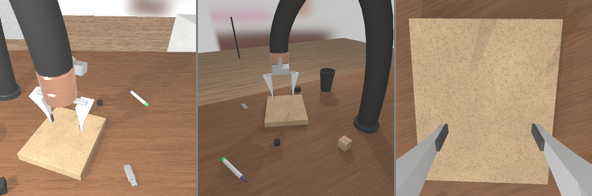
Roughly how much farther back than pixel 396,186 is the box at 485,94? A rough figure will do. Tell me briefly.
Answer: Relative to the camera, the box at 485,94 is deeper than pixel 396,186 by 0.11 m.
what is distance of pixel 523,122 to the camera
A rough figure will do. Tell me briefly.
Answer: Pixel 523,122 has a depth from the camera of 0.17 m.
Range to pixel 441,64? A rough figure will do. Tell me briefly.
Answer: Pixel 441,64 sits 0.16 m from the camera.
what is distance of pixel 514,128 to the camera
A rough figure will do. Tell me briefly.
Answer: From where the picture was taken, pixel 514,128 is about 0.18 m away.
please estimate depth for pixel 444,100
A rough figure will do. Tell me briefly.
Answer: Pixel 444,100 sits 0.17 m from the camera.
